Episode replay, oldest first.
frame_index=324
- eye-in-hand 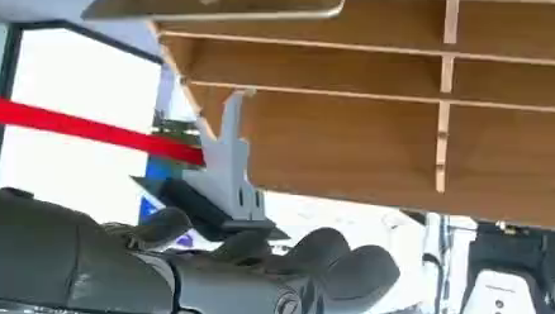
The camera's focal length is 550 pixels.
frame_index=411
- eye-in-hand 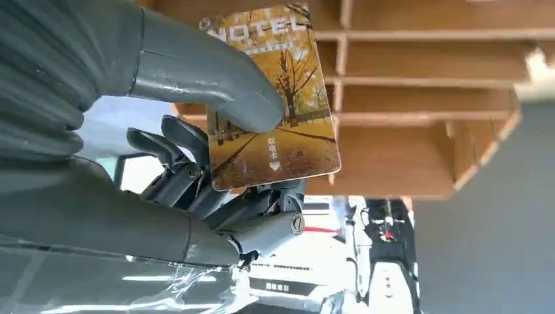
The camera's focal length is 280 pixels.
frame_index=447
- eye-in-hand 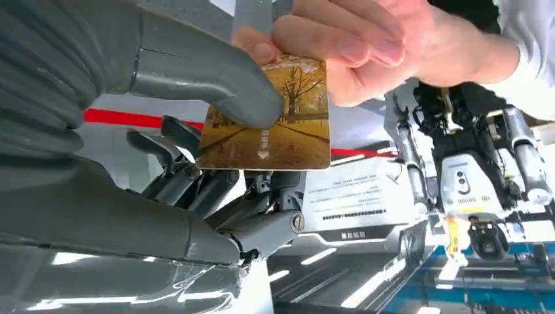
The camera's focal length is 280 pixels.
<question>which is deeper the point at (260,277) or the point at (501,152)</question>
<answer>The point at (260,277)</answer>
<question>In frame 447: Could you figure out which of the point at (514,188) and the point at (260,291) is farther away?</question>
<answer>The point at (260,291)</answer>
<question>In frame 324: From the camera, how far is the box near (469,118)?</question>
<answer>~0.266m</answer>
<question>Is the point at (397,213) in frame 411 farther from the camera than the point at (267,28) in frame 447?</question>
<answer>Yes</answer>
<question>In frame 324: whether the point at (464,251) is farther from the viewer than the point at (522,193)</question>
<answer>Yes</answer>
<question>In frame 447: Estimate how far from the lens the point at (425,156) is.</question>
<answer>~1.873m</answer>
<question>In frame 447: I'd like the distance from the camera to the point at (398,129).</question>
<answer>~1.947m</answer>
